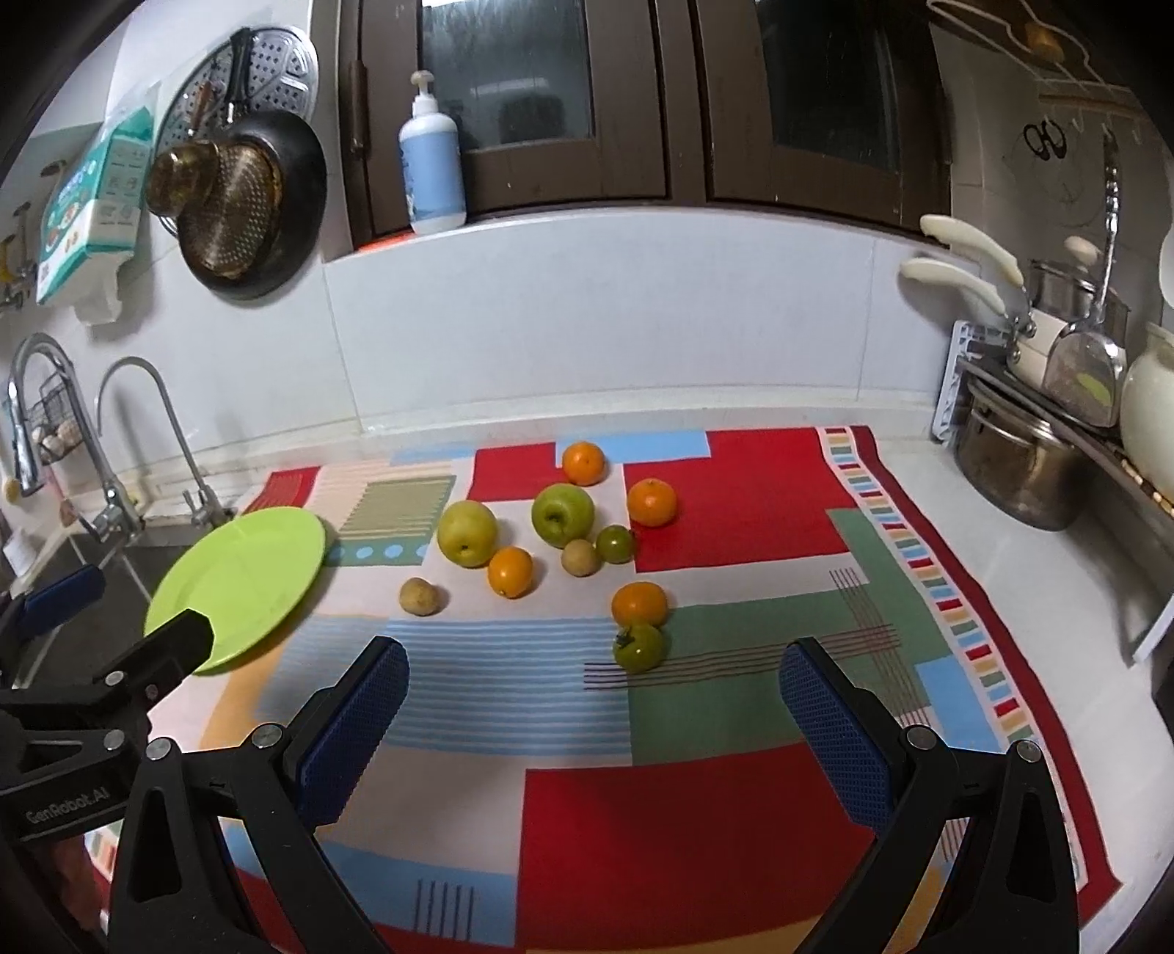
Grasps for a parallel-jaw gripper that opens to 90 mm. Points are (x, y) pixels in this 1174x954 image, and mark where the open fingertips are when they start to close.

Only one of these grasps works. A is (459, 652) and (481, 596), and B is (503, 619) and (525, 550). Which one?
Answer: B

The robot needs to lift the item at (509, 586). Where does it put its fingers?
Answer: [[477, 591], [550, 574]]

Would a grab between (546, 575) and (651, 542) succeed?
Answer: Yes

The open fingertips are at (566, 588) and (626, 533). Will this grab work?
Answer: Yes

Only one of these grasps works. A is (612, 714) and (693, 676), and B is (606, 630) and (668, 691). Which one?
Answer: B

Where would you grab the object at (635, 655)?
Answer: [[613, 637], [670, 675]]

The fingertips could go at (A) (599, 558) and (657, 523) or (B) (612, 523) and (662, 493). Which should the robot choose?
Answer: B

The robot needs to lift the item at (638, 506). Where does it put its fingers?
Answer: [[613, 525], [688, 503]]

